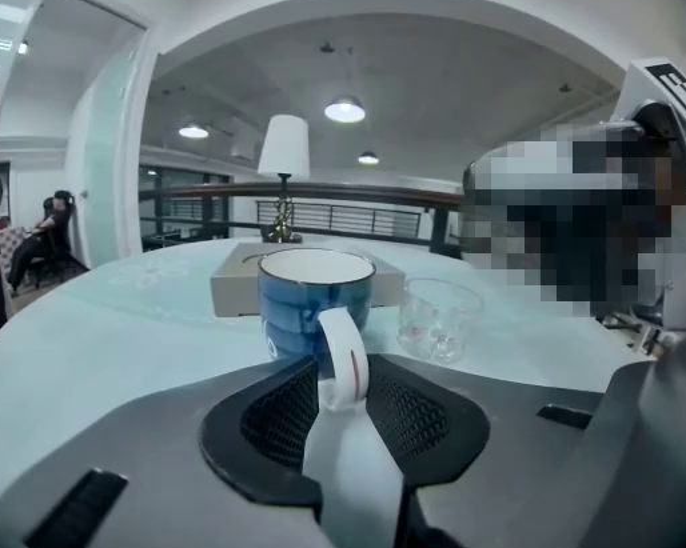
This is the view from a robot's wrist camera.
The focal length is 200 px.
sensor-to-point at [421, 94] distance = 2.6 m
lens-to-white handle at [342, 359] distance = 0.1 m
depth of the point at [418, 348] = 0.2 m
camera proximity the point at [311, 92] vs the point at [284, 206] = the point at [284, 206]
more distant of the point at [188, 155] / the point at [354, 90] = the point at [188, 155]
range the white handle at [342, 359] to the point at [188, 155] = 5.2 m
